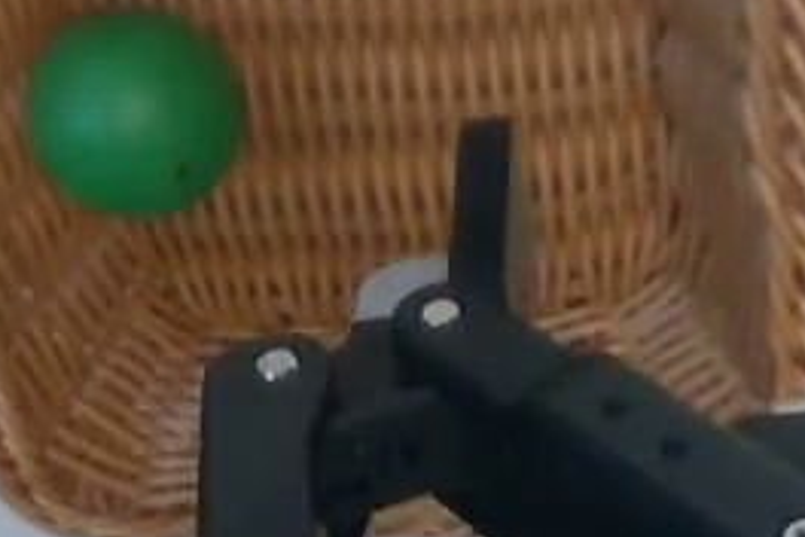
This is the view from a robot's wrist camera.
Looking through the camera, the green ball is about thirty-eight centimetres away.
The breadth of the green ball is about four centimetres.
